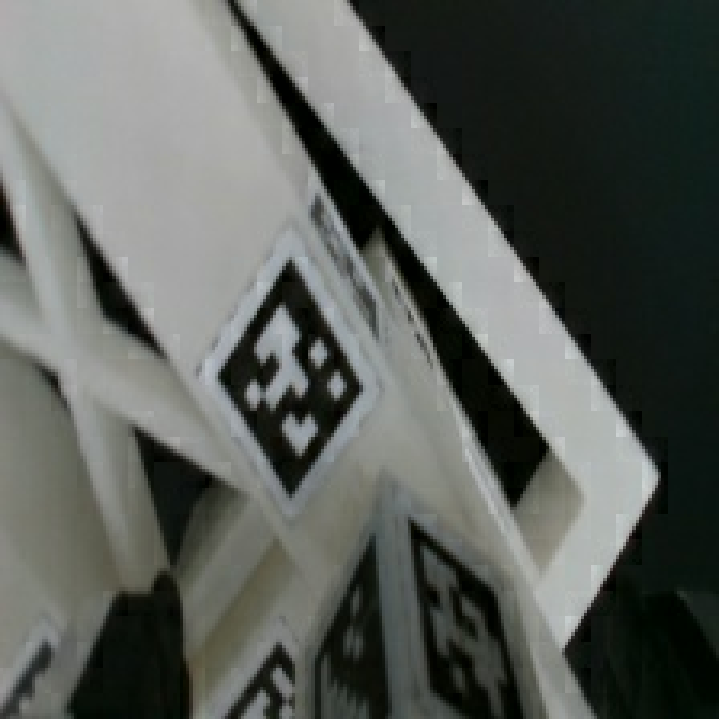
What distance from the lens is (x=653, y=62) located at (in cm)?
18.6

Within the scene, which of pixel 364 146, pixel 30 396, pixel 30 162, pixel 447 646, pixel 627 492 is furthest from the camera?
pixel 627 492

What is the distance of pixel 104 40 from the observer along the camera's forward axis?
0.280 feet

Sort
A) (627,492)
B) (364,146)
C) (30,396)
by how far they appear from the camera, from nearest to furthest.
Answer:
(30,396) → (364,146) → (627,492)

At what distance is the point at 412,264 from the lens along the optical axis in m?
0.195

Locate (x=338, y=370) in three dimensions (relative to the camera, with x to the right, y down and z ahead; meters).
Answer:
(-0.005, 0.002, 0.097)

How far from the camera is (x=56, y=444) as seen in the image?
0.124 m

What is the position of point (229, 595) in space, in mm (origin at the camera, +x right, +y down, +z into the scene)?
(-31, 31, 117)

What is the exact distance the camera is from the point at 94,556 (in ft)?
0.391

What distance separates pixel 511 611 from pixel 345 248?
2.10 inches

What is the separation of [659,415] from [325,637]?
0.596ft

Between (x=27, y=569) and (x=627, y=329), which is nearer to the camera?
(x=27, y=569)

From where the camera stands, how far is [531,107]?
18.7 cm

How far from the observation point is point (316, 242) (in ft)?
0.303

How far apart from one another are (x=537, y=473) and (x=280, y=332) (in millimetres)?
151

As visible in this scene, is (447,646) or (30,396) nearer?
(447,646)

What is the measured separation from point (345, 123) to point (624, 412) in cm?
13.7

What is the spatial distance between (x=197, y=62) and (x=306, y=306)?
0.030 m

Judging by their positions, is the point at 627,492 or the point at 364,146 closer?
the point at 364,146

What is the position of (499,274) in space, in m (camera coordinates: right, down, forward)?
(0.045, -0.015, 0.168)

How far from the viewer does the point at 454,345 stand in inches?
7.92

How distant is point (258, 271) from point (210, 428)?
0.027m

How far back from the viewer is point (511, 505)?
0.713 ft
